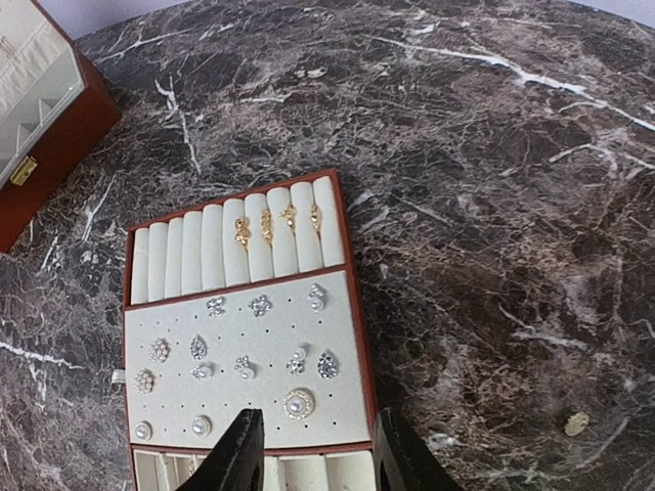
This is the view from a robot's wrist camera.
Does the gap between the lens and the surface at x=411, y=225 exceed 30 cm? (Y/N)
N
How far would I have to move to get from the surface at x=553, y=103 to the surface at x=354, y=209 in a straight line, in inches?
6.8
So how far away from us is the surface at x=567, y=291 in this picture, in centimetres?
16.5
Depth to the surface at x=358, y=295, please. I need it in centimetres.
18.0
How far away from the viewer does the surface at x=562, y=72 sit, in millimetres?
212
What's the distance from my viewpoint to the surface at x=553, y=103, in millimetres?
206
